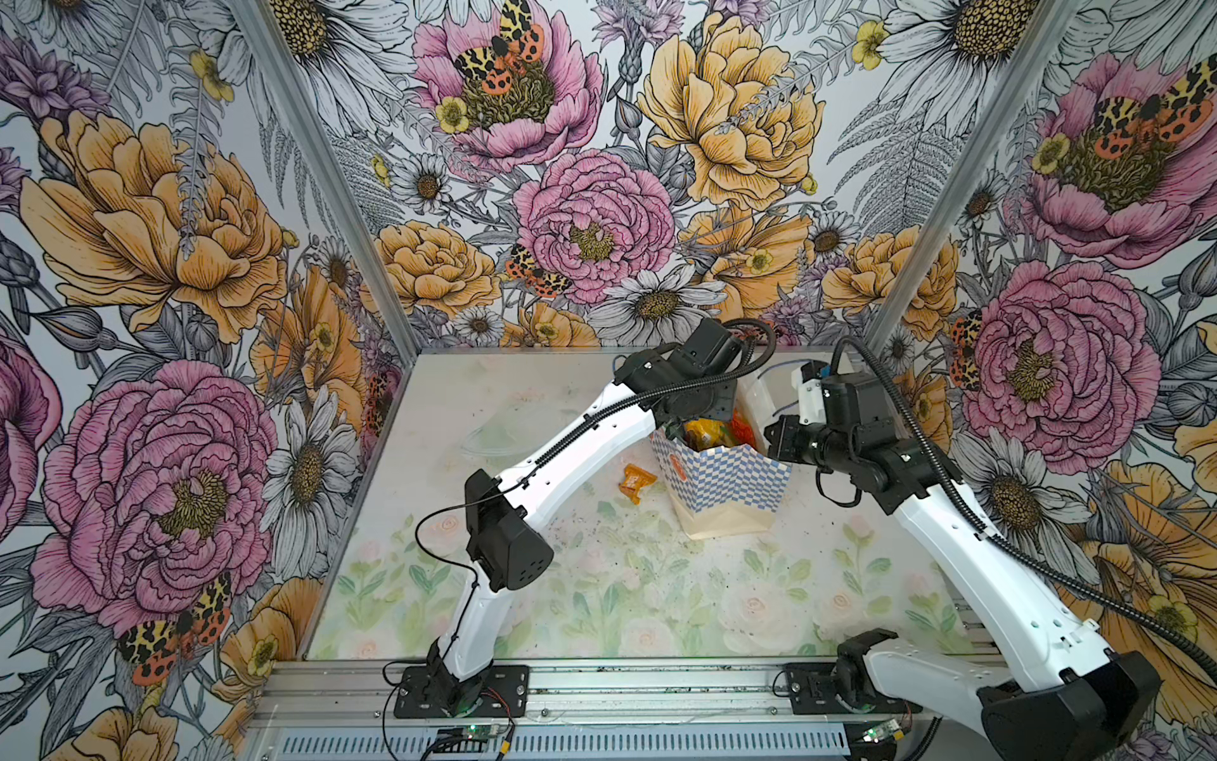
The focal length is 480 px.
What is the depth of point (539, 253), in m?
1.052
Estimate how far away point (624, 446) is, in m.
0.548
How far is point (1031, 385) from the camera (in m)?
0.799
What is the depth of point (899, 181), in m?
0.946
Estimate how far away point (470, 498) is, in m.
0.516
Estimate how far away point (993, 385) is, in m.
0.880
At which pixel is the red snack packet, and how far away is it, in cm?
(741, 430), 91.8 cm
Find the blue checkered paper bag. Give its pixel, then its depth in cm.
(727, 491), 83.1 cm
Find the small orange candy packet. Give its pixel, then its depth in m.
(636, 478), 0.979 m
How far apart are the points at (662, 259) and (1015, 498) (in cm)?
79.8
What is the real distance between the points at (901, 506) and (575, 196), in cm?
78.5
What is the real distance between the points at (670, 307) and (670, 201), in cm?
26.5
